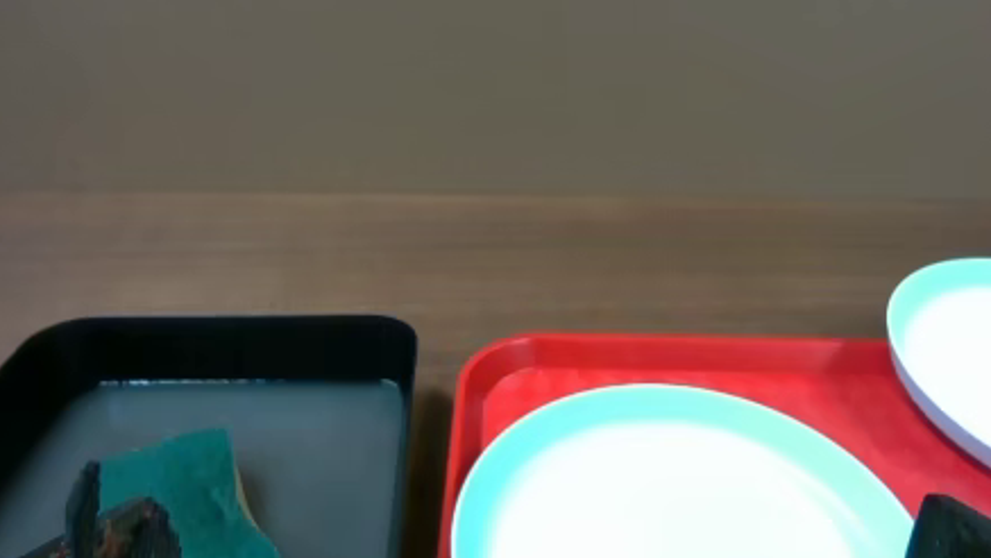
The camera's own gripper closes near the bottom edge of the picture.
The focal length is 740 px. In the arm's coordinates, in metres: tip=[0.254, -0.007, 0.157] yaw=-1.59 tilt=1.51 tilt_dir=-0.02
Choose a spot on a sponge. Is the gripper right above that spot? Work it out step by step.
Sponge: at (182, 470)
Where the gripper would land: below the image
Gap right in the image: about -0.134 m
Gap up in the image: about 0.144 m
Image right, in the arm's axes = (cos(yaw), sin(yaw)) = (cos(-1.59), sin(-1.59)) = (-0.019, -1.000)
Image up, in the arm's axes = (-sin(yaw), cos(yaw)) = (1.000, -0.019)
Move = gap right * image right + gap up * image up = -0.134 * (-0.019, -1.000) + 0.144 * (1.000, -0.019) = (0.147, 0.131) m
New position = tip + move = (0.254, -0.007) + (0.147, 0.131) = (0.401, 0.124) m
Distance to move = sqrt(0.147^2 + 0.131^2) = 0.197 m
Lined up (within 0.02 m)? 0.197 >= 0.02, so no
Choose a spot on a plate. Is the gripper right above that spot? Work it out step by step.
Plate: at (681, 538)
Where the gripper would land: below the image
Gap right in the image: about 0.066 m
Gap up in the image: about 0.146 m
Image right, in the arm's axes = (cos(yaw), sin(yaw)) = (cos(-1.59), sin(-1.59)) = (-0.019, -1.000)
Image up, in the arm's axes = (-sin(yaw), cos(yaw)) = (1.000, -0.019)
Move = gap right * image right + gap up * image up = 0.066 * (-0.019, -1.000) + 0.146 * (1.000, -0.019) = (0.145, -0.069) m
New position = tip + move = (0.254, -0.007) + (0.145, -0.069) = (0.399, -0.076) m
Distance to move = sqrt(0.145^2 + (-0.069)^2) = 0.161 m
Lined up (within 0.02 m)? 0.161 >= 0.02, so no
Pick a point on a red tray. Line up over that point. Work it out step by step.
Red tray: at (826, 379)
Where the gripper would land: below the image
Gap right in the image: about 0.165 m
Gap up in the image: about 0.259 m
Image right, in the arm's axes = (cos(yaw), sin(yaw)) = (cos(-1.59), sin(-1.59)) = (-0.019, -1.000)
Image up, in the arm's axes = (-sin(yaw), cos(yaw)) = (1.000, -0.019)
Move = gap right * image right + gap up * image up = 0.165 * (-0.019, -1.000) + 0.259 * (1.000, -0.019) = (0.256, -0.170) m
New position = tip + move = (0.254, -0.007) + (0.256, -0.170) = (0.510, -0.177) m
Distance to move = sqrt(0.256^2 + (-0.170)^2) = 0.307 m
Already lined up (within 0.02 m)? 0.307 >= 0.02, so no
